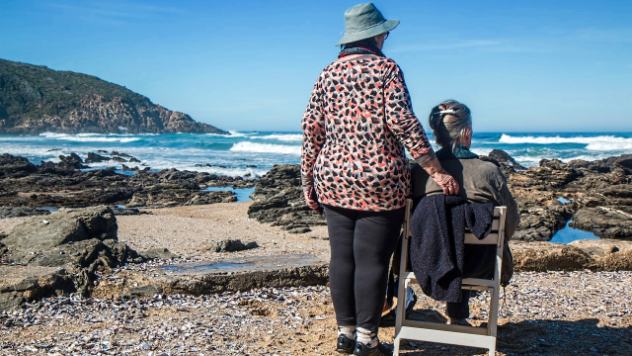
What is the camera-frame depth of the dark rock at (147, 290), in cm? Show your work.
Edge pixels: (128, 293), (162, 289)
True size across the view ≈ 27.4 cm
Apparent size = √((162 − 128)² + (293 − 289)²) = 34 px
Focal length ≈ 510 px
Distance = focal length × true size / apparent size = 510 × 27.4 / 34 = 411.0 cm
